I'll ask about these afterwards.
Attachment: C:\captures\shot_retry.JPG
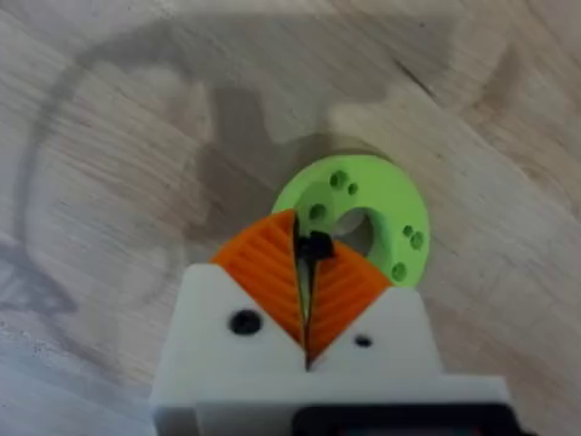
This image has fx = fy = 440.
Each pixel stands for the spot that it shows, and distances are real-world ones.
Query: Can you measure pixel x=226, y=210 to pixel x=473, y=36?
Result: 157 millimetres
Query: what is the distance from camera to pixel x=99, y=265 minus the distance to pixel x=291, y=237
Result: 49 millimetres
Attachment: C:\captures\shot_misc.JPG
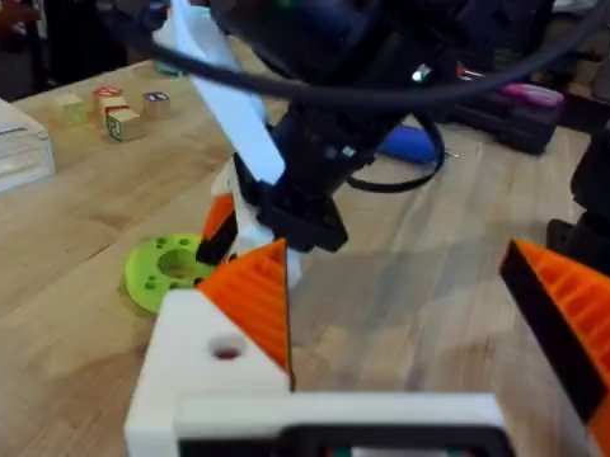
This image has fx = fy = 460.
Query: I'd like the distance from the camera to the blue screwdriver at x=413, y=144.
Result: 627 millimetres
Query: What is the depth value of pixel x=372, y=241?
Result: 487 millimetres
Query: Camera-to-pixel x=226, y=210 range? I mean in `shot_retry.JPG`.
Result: 233 millimetres
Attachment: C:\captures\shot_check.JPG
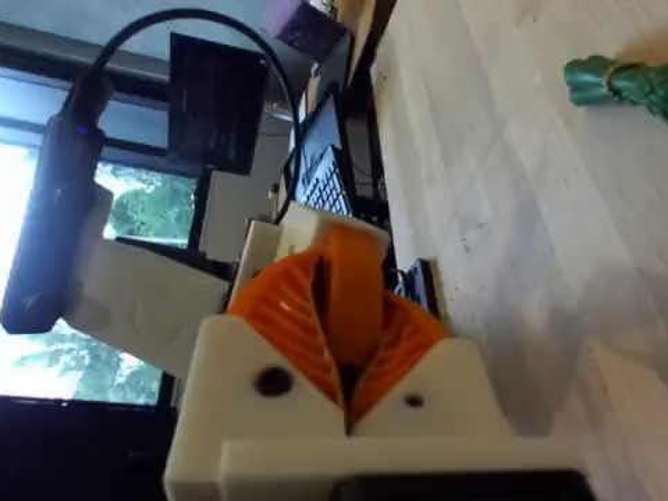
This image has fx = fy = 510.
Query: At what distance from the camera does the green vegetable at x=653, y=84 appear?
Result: 224 millimetres
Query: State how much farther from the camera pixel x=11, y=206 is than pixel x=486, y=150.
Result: 2589 millimetres
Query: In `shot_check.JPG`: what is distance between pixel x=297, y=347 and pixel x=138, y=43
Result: 3214 millimetres
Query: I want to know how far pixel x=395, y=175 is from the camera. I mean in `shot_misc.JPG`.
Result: 616 millimetres
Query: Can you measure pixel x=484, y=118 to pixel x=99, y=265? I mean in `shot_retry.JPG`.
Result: 221 millimetres
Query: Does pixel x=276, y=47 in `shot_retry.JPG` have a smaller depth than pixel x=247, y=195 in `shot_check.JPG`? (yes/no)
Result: yes
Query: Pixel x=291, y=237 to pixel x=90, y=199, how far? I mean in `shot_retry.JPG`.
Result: 108 millimetres
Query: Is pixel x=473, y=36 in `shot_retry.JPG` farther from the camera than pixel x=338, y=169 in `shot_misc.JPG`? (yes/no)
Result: no
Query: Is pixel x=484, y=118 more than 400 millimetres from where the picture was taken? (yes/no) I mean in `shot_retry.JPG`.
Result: no
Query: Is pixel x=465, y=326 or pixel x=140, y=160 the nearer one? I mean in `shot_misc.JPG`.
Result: pixel x=465, y=326
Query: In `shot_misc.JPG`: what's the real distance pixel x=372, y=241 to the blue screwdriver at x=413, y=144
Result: 203 millimetres
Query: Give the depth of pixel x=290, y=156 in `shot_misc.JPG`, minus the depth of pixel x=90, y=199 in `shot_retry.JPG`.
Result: 54 millimetres
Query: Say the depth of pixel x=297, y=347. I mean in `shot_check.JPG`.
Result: 160 millimetres
